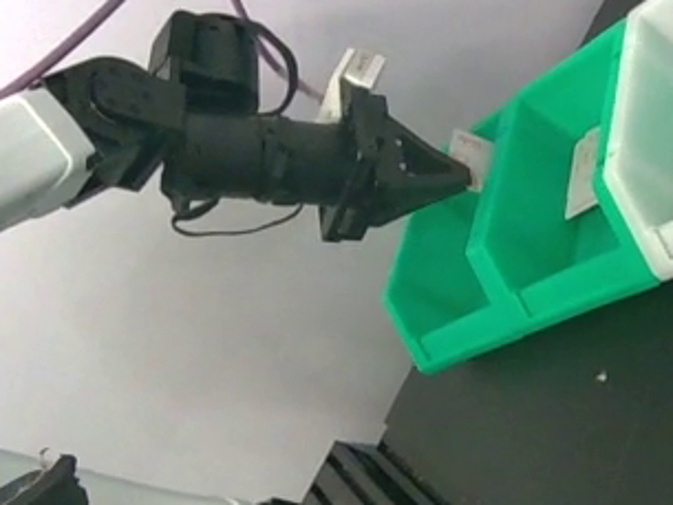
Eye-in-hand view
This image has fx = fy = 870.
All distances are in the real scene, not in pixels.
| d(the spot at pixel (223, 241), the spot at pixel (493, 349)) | 0.250 m |
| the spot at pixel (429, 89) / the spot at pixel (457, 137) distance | 0.149 m |
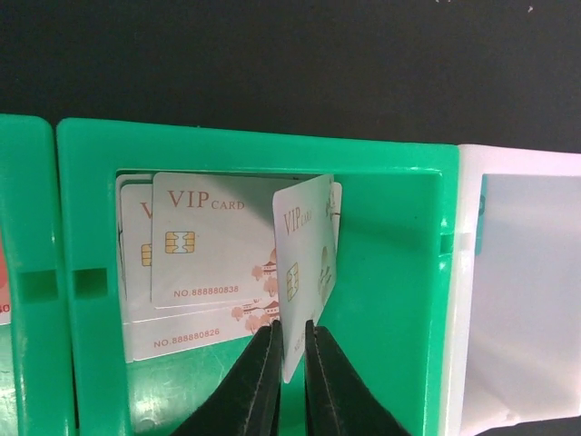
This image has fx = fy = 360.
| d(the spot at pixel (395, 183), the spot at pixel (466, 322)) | 0.060 m |
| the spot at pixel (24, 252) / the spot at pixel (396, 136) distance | 0.189 m |
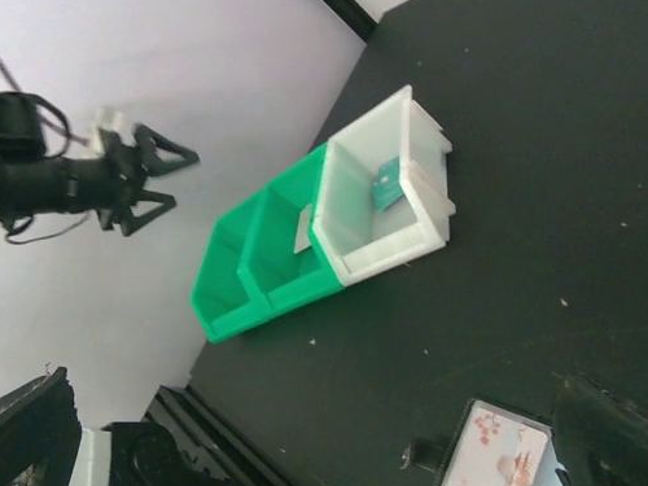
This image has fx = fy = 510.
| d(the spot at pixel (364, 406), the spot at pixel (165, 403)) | 0.401 m |
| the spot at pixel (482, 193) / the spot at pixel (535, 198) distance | 0.058 m |
